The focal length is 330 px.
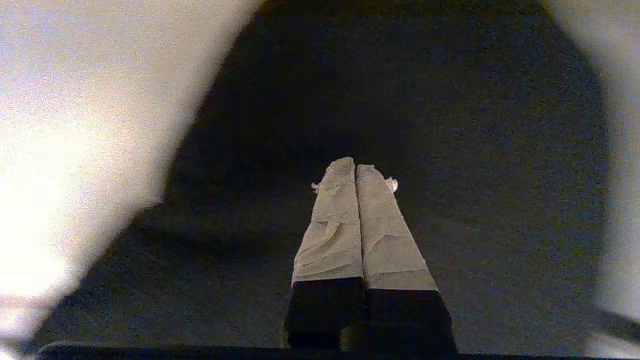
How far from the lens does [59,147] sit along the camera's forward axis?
251 mm

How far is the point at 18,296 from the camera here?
249 mm

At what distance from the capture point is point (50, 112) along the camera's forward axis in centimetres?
24.7

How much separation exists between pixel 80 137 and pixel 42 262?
10.3 centimetres

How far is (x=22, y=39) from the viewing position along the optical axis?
240 mm

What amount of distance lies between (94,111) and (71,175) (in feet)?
0.179

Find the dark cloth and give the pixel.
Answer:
[450, 125]

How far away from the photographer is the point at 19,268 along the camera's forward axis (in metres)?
0.249

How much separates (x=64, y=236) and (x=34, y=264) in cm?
3.0

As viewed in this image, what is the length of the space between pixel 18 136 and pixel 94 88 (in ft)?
0.231

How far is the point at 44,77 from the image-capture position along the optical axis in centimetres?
24.4

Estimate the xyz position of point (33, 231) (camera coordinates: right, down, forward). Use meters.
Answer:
(-0.221, 0.037, 0.249)

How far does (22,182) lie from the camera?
0.813 feet

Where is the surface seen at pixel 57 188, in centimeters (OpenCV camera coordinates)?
(-20.6, 0.3, 25.4)

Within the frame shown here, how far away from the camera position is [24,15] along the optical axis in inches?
9.31
